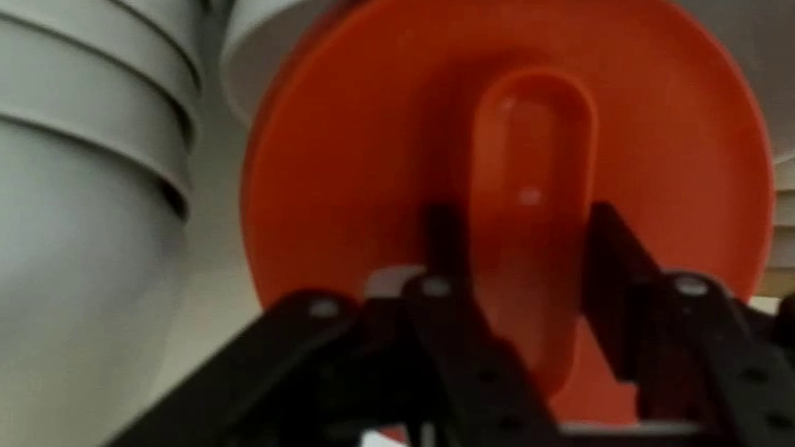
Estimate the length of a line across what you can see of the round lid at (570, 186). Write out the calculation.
True size ≈ 12.0 cm
Endpoints: (280, 74), (764, 262)
Apparent size = √((764 − 280)² + (262 − 74)²) = 519 px
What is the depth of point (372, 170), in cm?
16.7
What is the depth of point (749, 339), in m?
0.10
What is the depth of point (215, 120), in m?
0.30
